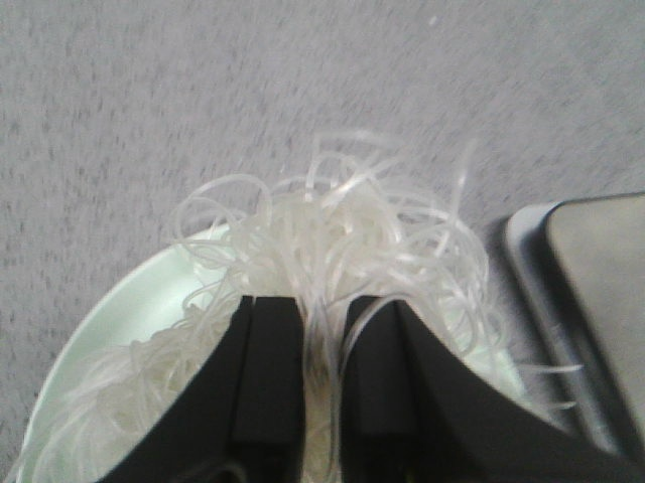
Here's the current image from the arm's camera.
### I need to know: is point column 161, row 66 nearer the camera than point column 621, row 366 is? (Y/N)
N

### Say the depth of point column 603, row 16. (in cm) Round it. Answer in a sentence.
The image puts point column 603, row 16 at a depth of 40 cm.

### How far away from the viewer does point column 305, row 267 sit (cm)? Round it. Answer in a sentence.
Point column 305, row 267 sits 13 cm from the camera.

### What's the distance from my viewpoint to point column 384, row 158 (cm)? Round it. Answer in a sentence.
The camera sees point column 384, row 158 at a depth of 28 cm.

